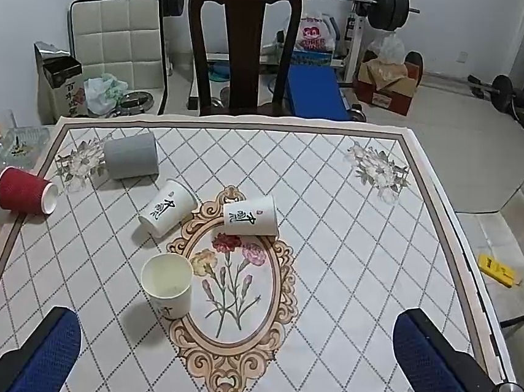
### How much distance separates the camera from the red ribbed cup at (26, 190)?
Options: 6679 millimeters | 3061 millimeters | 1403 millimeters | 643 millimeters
643 millimeters

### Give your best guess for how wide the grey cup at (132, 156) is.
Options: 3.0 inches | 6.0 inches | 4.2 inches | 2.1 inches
4.2 inches

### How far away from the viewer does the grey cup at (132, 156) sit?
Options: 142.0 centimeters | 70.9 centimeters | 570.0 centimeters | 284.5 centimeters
70.9 centimeters

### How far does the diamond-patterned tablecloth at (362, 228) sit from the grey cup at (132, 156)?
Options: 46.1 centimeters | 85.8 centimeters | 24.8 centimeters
46.1 centimeters

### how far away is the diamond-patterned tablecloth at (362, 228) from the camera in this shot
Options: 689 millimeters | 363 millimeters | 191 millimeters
689 millimeters

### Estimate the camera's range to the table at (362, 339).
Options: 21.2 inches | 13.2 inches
21.2 inches

